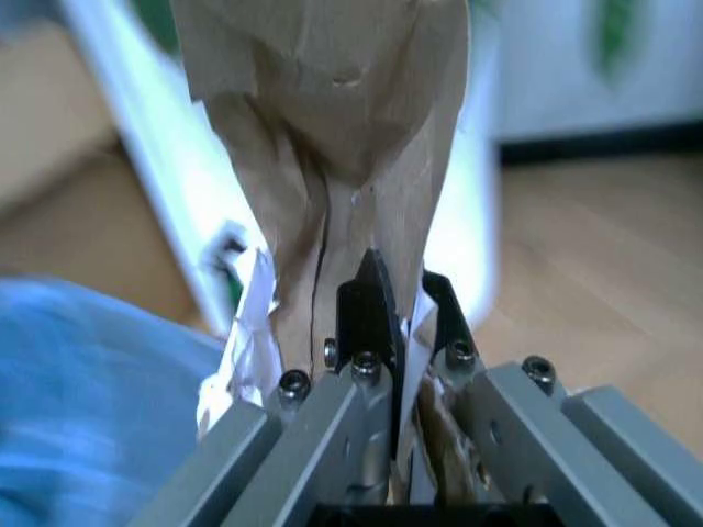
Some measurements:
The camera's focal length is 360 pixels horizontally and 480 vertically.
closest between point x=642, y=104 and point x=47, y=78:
point x=47, y=78
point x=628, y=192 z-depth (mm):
777
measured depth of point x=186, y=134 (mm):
696
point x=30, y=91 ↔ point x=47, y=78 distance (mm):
36
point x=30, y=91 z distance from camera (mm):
625
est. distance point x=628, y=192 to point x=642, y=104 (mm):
153
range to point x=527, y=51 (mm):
833
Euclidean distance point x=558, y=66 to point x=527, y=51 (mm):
74
